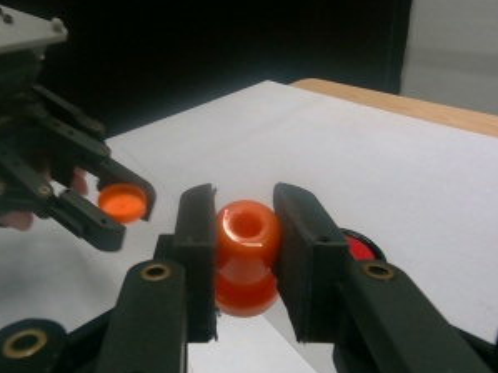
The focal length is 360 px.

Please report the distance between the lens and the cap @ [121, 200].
Along the camera's viewing axis, the cap @ [121, 200] is 0.202 m out.

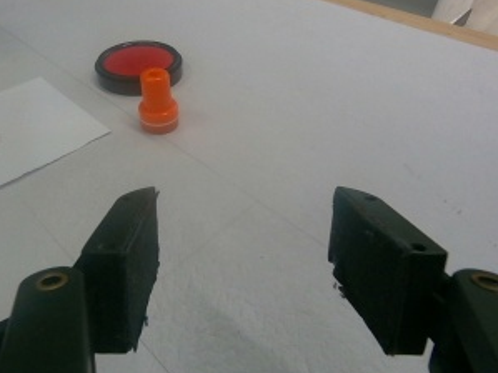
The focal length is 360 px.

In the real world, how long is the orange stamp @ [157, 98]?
The real-world length of the orange stamp @ [157, 98] comes to approximately 0.041 m.

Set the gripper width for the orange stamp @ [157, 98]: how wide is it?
In reality, the orange stamp @ [157, 98] is 0.022 m wide.

